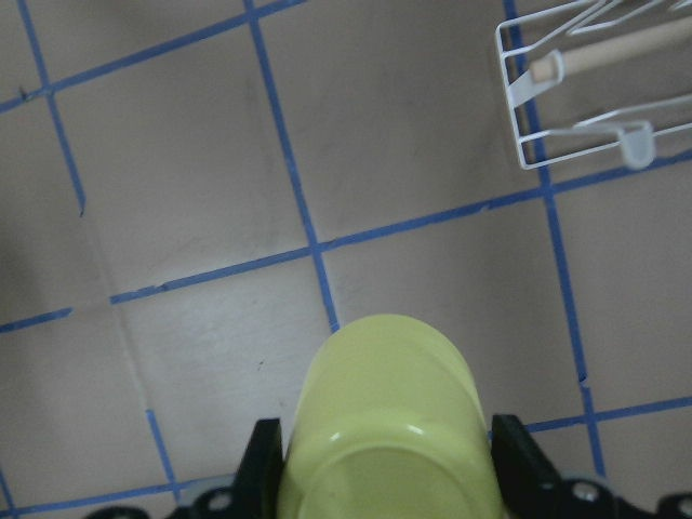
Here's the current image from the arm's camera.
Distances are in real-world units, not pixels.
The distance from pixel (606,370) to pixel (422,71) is 13.9 in.
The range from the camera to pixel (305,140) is 20.1 in.
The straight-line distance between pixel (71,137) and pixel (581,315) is 22.4 in.
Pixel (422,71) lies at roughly 18.9 in from the camera.
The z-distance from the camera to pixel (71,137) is 21.5 in.
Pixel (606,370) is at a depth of 20.1 in.
